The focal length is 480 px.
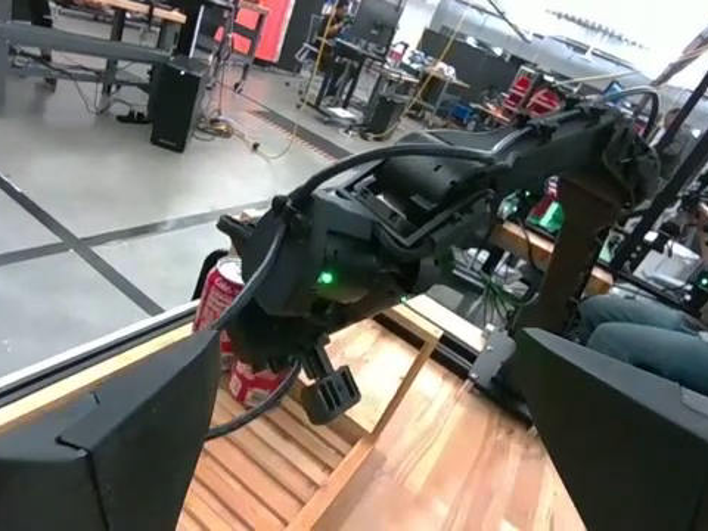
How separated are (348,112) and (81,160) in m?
3.438

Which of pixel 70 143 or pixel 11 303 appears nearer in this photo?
pixel 11 303

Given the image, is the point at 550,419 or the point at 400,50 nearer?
the point at 550,419

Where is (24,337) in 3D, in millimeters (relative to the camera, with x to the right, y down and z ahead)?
(-1081, 235, 1498)

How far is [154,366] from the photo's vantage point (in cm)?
8.2

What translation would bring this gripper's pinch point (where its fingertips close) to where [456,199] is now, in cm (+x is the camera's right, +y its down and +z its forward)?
(6.3, -6.3, 21.2)

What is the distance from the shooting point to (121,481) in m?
0.064

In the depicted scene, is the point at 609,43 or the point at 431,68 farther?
the point at 431,68

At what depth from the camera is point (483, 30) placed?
16.316ft

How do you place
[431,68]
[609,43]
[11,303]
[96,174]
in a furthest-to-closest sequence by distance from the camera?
[431,68]
[609,43]
[96,174]
[11,303]

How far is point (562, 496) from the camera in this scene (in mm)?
596

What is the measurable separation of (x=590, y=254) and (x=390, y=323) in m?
0.329

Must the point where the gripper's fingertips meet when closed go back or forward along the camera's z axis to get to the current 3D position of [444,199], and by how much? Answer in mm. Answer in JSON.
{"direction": "forward", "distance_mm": 207}

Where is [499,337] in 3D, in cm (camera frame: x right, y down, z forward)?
(24.7, 12.2, 82.8)

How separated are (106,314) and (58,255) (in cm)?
42.1

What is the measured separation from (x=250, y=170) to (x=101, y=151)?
109.5cm

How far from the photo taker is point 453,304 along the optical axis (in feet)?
8.940

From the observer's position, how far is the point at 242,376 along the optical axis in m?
0.494

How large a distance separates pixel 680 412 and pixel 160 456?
7.8 cm

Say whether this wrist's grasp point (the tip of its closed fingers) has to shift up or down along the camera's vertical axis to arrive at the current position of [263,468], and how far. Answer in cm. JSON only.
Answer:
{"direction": "down", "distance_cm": 17.5}

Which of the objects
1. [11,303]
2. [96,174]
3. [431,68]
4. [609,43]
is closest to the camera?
[11,303]

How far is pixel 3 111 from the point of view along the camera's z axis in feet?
9.562

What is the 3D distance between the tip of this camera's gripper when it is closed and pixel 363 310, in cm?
24.2

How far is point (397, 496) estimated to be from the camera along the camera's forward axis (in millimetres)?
495

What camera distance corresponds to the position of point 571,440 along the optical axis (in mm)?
89

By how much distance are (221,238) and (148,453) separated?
8.670 feet

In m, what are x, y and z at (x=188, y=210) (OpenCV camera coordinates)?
(-0.969, -0.323, 2.742)
